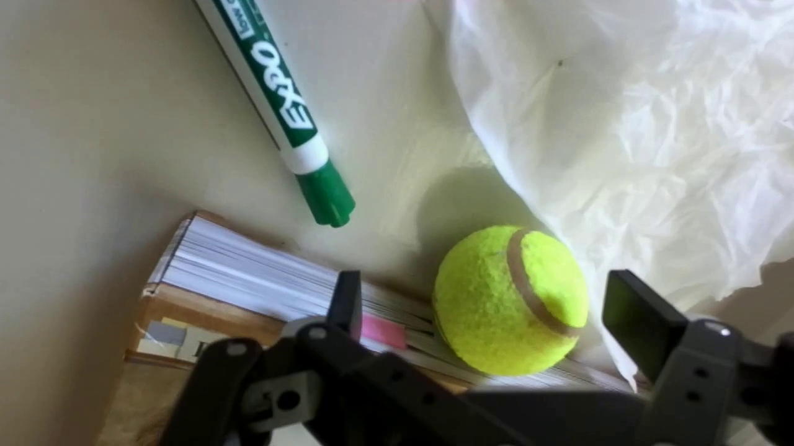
how wide is the green tennis ball, more than 4.3 in? Reply YES or NO. NO
Please compute the straight-line distance between the green tennis ball seen at column 505, row 300 and the green-and-white marker seen at column 278, row 93. about 4.3 in
